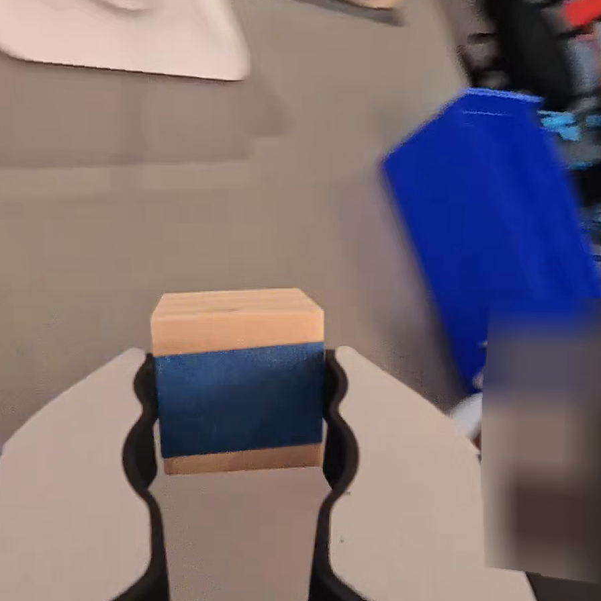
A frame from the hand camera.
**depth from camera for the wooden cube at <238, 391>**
About 12.1 centimetres.

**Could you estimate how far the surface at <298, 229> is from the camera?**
47.1 centimetres from the camera.

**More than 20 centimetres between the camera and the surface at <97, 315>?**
yes

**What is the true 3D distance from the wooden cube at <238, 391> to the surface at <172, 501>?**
Somewhere around 20.9 centimetres.

